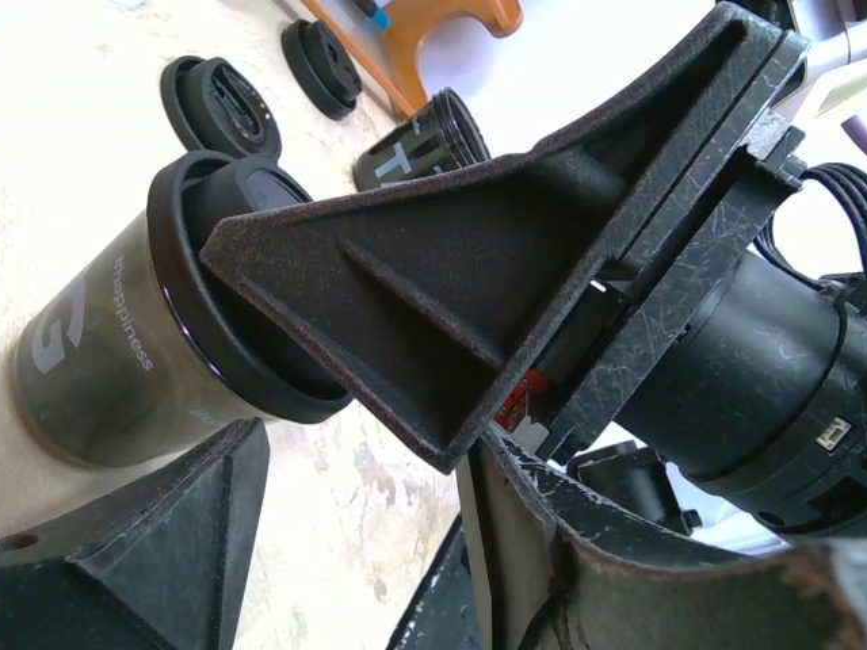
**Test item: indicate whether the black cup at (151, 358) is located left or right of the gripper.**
Left.

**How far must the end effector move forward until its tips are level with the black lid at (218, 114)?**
9.3in.

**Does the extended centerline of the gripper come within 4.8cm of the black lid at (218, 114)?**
No.

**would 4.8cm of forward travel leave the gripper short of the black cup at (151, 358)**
No.

